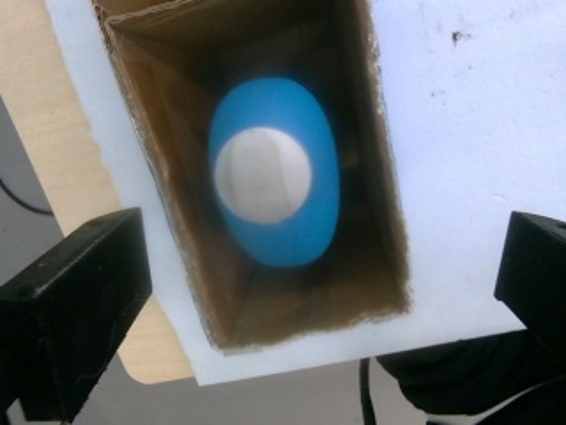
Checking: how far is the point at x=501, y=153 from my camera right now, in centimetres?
30.1
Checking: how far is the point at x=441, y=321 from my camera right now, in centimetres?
34.6
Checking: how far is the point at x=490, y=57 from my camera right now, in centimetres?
28.3
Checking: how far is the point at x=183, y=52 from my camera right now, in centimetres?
22.4
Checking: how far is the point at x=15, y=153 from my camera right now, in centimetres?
105.9
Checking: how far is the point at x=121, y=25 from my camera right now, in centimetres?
15.2
